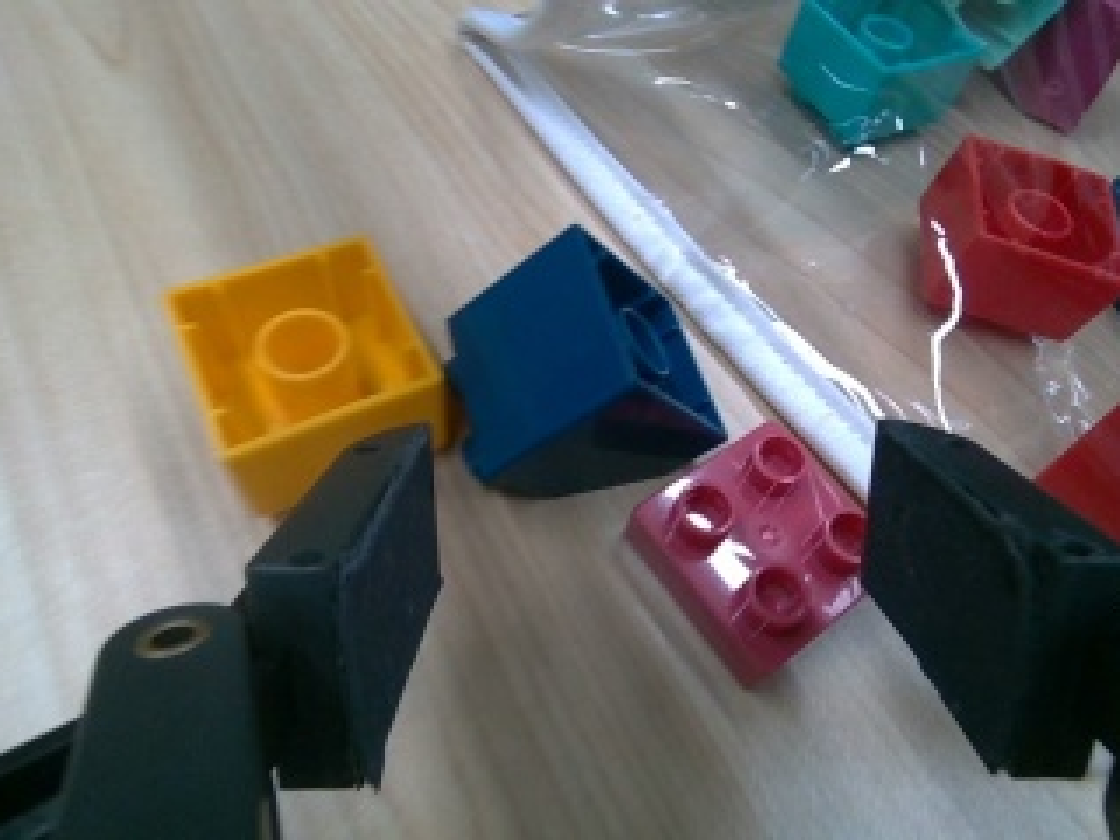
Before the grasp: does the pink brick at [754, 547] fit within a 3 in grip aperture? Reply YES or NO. YES.
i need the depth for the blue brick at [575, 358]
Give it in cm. About 11.3 cm.
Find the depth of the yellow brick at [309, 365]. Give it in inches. About 4.6 in.
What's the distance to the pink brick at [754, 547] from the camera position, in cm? About 11.6 cm.
